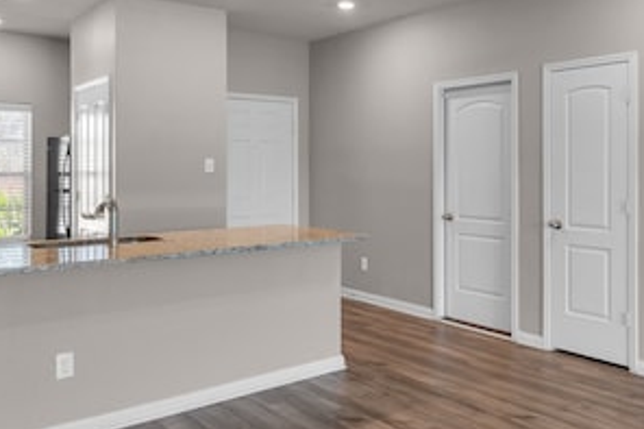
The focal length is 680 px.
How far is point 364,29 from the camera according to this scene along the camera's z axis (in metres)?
6.18

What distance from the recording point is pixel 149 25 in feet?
17.2

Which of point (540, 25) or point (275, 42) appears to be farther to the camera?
point (275, 42)

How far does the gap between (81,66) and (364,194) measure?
106 inches

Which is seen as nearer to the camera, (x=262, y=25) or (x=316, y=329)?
(x=316, y=329)

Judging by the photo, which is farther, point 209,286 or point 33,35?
point 33,35

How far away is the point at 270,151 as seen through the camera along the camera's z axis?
266 inches

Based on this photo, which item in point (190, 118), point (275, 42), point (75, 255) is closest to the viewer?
point (75, 255)

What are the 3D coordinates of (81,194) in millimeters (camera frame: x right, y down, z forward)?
(-2021, -188, 5999)

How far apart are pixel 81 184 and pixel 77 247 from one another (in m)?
2.47

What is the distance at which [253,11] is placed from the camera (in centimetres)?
564

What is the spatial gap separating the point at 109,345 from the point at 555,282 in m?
2.88

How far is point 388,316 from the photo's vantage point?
5853 mm

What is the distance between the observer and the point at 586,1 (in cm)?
422

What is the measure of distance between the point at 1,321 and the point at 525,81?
11.6 ft

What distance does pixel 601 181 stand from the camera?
4.23 m

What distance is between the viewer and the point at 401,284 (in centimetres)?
604

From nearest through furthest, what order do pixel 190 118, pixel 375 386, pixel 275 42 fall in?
1. pixel 375 386
2. pixel 190 118
3. pixel 275 42

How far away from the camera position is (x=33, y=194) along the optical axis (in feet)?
23.1

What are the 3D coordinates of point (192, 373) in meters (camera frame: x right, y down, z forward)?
(-0.67, 0.83, 3.75)

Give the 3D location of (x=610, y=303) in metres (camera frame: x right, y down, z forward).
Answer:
(1.87, 0.57, 4.24)

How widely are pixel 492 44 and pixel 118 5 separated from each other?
2825 millimetres

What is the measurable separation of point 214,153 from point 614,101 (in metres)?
3.12
